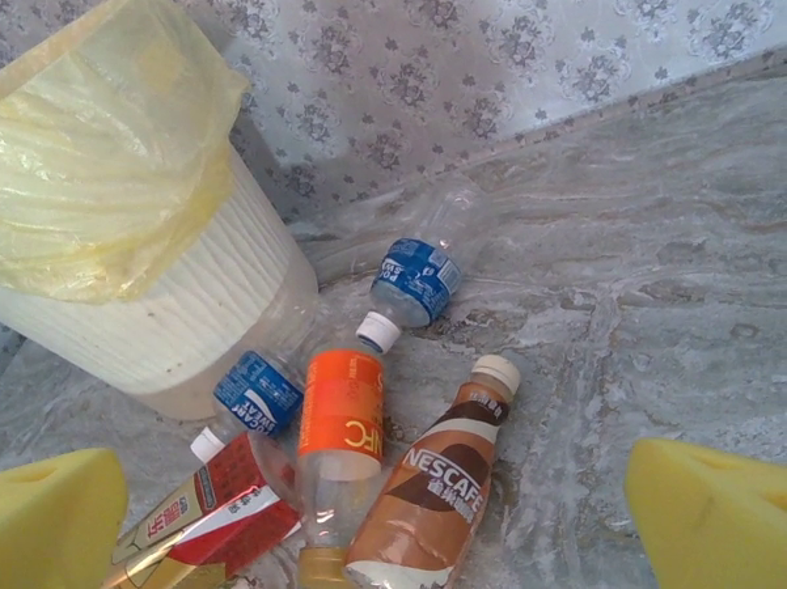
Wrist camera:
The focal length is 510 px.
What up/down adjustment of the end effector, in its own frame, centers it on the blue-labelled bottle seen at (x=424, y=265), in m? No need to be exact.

Move 0.09 m down.

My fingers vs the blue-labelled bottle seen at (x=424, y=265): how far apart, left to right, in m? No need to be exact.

Just about 0.04 m to the right.

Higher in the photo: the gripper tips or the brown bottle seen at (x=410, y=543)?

In the photo, the gripper tips appear higher than the brown bottle seen at (x=410, y=543).

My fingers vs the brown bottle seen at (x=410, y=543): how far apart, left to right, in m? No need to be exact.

Just about 0.02 m to the right.

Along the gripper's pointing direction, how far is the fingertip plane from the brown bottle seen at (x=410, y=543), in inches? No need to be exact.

Approximately 4 in.

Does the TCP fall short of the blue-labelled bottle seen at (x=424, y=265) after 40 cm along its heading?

No.

